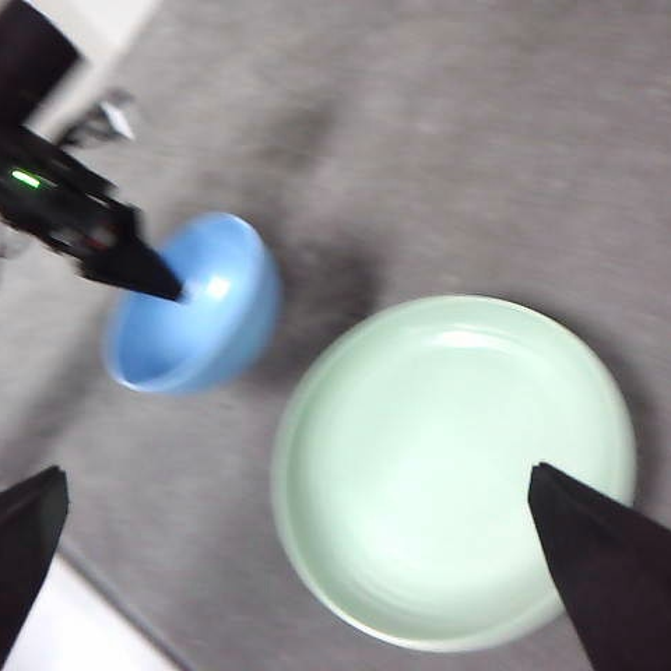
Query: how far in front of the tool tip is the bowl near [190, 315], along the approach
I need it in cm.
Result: 35.7
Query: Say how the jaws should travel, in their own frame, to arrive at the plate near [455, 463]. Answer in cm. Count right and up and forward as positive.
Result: [+9.1, -13.2, +21.2]
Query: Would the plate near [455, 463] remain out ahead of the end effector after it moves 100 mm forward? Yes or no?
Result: yes
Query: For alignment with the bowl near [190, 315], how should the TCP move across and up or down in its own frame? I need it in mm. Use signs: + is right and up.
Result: [-83, -91]
